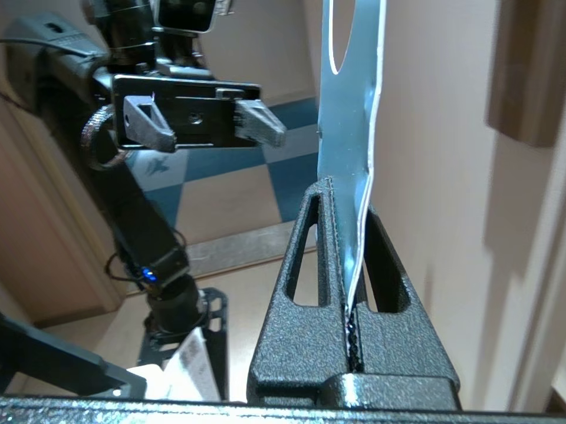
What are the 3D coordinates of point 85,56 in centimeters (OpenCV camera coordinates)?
(-21.1, -16.6, 41.5)

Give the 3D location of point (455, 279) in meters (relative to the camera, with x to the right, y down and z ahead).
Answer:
(0.270, 0.105, 0.584)

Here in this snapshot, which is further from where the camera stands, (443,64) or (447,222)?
(447,222)

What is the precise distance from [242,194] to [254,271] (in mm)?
689

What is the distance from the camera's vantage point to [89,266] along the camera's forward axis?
4.863ft

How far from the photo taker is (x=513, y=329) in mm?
460

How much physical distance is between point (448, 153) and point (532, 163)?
0.501 ft

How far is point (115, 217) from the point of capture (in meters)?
0.53

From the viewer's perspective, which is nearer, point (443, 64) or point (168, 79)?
point (168, 79)

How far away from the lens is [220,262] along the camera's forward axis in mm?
1739

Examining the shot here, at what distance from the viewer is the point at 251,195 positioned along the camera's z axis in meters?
2.16

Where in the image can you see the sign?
(348,135)

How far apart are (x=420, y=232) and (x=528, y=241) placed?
0.28m

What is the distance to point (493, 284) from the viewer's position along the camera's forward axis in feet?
1.58

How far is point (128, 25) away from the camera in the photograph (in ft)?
1.11

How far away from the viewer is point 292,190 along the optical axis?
206.5 cm

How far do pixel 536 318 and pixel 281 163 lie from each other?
6.666ft

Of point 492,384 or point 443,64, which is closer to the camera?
point 443,64
